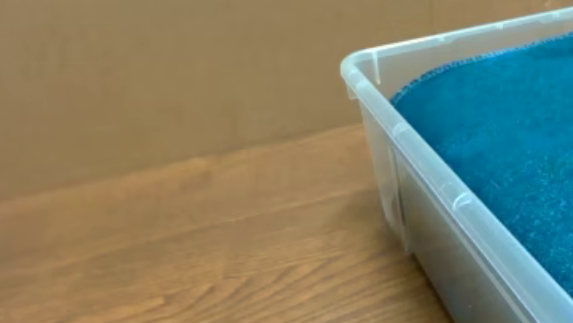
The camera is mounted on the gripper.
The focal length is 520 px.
Input: So which is further, pixel [373, 183] or pixel [355, 253]?
A: pixel [355, 253]
B: pixel [373, 183]
Output: B
Input: Say how far pixel [148, 221] is from pixel [204, 202].
A: 3.8cm
B: 5.6cm
Output: B
Input: Which is at a greater distance from the camera, pixel [202, 31] or pixel [77, 276]?
A: pixel [202, 31]
B: pixel [77, 276]
Output: A
Input: Pixel [204, 202] vs pixel [444, 171], which is nearer the lens?
A: pixel [444, 171]
B: pixel [204, 202]
Output: A
